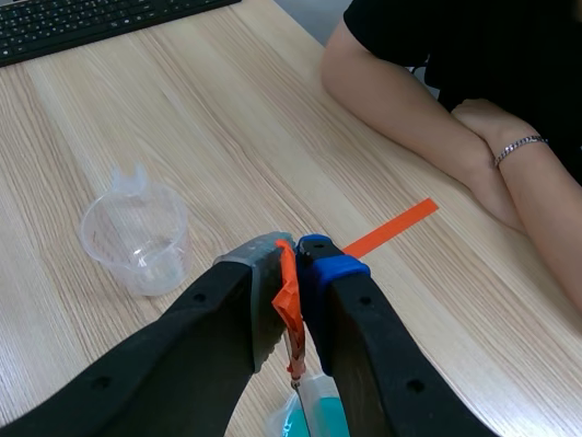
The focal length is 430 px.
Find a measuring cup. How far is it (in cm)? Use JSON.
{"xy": [135, 227], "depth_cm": 45.8}
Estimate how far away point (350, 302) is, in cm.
8.9
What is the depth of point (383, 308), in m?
0.088
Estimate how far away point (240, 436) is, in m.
0.385
